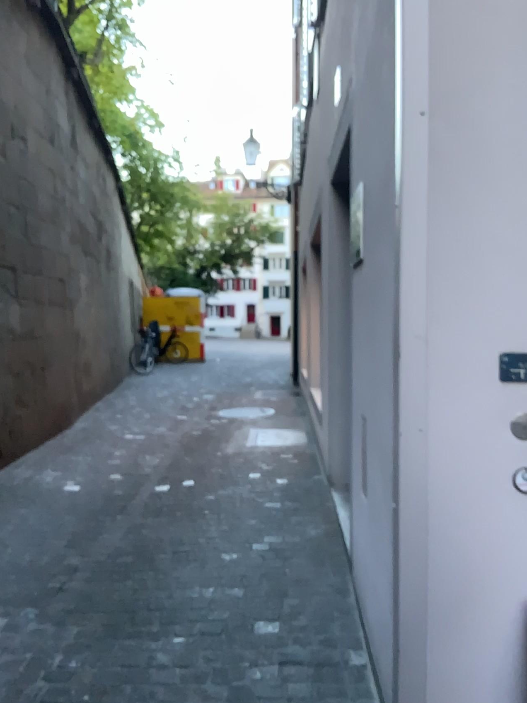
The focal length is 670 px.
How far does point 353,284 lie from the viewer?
2.58 metres

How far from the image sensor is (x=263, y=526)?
3778mm

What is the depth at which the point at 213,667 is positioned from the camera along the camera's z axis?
2384mm

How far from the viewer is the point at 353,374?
2586 mm

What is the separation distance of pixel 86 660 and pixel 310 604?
0.91 metres

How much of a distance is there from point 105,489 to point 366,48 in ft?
11.0

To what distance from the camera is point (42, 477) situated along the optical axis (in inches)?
190

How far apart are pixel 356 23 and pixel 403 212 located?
93 cm

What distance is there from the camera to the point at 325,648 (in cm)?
248

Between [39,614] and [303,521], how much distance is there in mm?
1547

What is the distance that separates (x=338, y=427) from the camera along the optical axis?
156 inches

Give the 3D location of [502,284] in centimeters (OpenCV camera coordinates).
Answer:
(62, -17, 173)

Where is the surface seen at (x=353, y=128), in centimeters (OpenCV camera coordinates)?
(32, -79, 236)

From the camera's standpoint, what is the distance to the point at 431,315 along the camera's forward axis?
1.77 metres

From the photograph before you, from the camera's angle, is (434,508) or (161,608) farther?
(161,608)

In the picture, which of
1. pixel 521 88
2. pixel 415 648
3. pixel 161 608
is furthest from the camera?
pixel 161 608

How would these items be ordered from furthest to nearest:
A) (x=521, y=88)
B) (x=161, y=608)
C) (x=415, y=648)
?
(x=161, y=608)
(x=415, y=648)
(x=521, y=88)

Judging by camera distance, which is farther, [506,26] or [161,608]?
[161,608]

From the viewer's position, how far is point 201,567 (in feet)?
10.7

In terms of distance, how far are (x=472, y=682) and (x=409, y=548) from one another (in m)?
0.38

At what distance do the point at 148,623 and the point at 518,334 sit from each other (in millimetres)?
1898

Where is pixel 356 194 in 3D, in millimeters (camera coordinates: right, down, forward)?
(339, -570, 2414)
